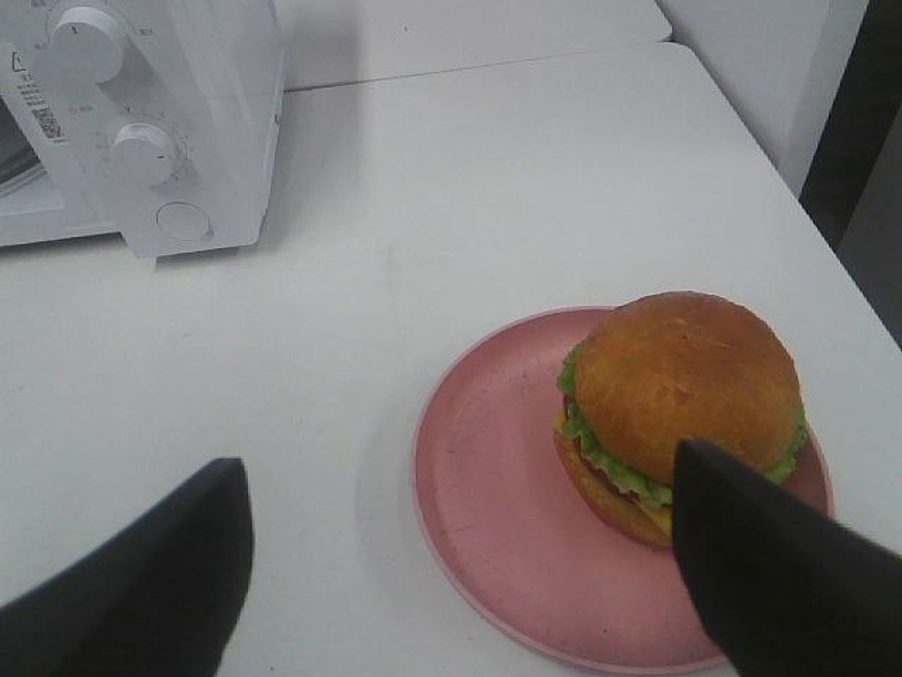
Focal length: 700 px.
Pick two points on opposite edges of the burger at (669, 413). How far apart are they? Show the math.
True size ≈ 12.3 cm
Edge pixels: (566, 470), (785, 350)
Size in the image = √((785 − 566)² + (470 − 350)²) = 250 px
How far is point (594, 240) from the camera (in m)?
0.524
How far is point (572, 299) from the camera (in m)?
0.486
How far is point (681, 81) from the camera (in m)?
0.660
